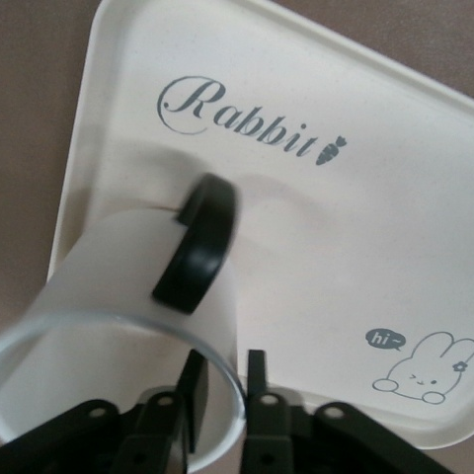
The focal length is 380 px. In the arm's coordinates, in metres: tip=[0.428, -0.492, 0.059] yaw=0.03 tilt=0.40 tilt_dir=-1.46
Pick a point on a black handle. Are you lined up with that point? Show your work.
Black handle: pixel (208, 211)
Where the gripper would land: (226, 385)
Gap right in the picture ≈ -0.002 m
Gap up in the picture ≈ 0.077 m
Picture right, in the arm's axes = (cos(yaw), sin(yaw)) = (cos(0.03), sin(0.03)) = (1.000, 0.030)
Picture up, in the arm's axes = (-sin(yaw), cos(yaw)) = (-0.030, 1.000)
Move = gap right · picture right + gap up · picture up = -0.002 · (1.000, 0.030) + 0.077 · (-0.030, 1.000) = (-0.004, 0.077) m
Goal = tip + move = (0.428, -0.492) + (-0.004, 0.077) = (0.424, -0.415) m
Length of the move = √((-0.004)² + 0.077²) = 0.077 m
Lined up (within 0.02 m)? 0.077 ≥ 0.02, so no
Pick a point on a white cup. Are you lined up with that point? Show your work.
White cup: pixel (94, 338)
Where the gripper would land: (226, 385)
Gap right in the picture ≈ -0.064 m
Gap up in the picture ≈ 0.005 m
Picture right, in the arm's axes = (cos(yaw), sin(yaw)) = (cos(0.03), sin(0.03)) = (1.000, 0.030)
Picture up, in the arm's axes = (-sin(yaw), cos(yaw)) = (-0.030, 1.000)
Move = gap right · picture right + gap up · picture up = -0.064 · (1.000, 0.030) + 0.005 · (-0.030, 1.000) = (-0.064, 0.003) m
Goal = tip + move = (0.428, -0.492) + (-0.064, 0.003) = (0.364, -0.489) m
Length of the move = √((-0.064)² + 0.003²) = 0.064 m
Lined up (within 0.02 m)? 0.064 ≥ 0.02, so no
